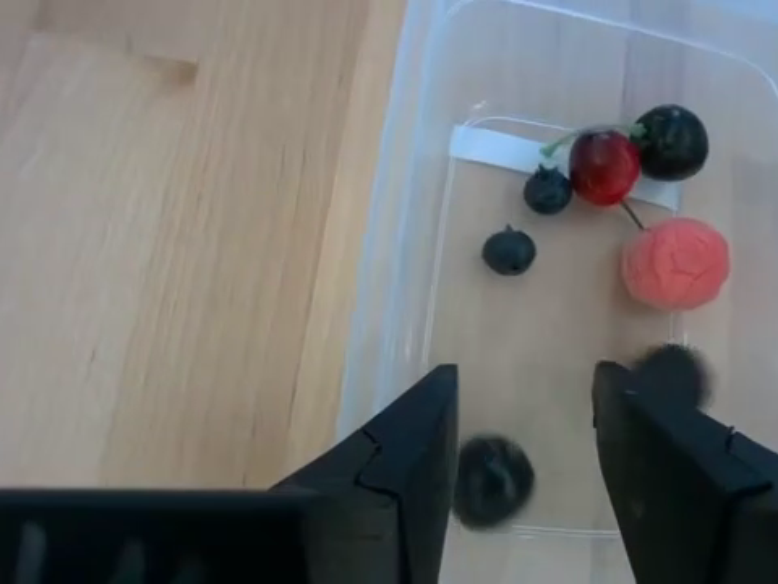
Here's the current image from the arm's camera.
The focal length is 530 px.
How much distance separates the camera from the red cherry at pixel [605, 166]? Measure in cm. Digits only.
16.0
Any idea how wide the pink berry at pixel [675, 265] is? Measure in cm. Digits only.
3.3
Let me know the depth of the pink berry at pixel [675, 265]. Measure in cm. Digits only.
15.7
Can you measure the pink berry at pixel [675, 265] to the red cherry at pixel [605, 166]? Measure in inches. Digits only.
1.4
